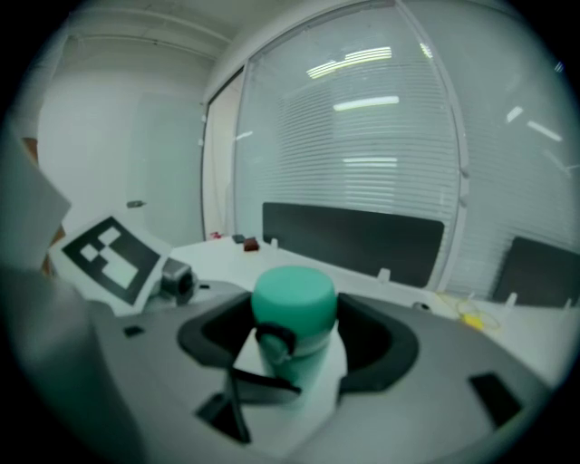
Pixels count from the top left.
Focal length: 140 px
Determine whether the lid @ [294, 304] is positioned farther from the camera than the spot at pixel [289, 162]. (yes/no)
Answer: no
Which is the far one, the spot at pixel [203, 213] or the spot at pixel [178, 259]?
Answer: the spot at pixel [203, 213]
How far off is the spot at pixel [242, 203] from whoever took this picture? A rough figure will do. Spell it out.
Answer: ninety-four centimetres
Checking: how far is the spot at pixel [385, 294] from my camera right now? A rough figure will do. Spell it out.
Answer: thirty-seven centimetres
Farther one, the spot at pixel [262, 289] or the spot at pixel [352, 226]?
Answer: the spot at pixel [352, 226]
